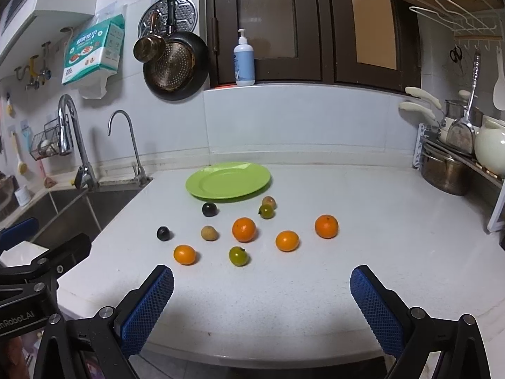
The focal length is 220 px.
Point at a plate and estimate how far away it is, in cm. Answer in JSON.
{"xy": [226, 180], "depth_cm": 57.2}
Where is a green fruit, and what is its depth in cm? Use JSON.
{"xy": [238, 256], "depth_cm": 30.2}
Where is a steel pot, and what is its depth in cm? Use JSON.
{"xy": [442, 171], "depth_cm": 46.2}
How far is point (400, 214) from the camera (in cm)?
40.0
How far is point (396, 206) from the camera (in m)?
0.431
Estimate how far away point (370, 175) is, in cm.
58.2
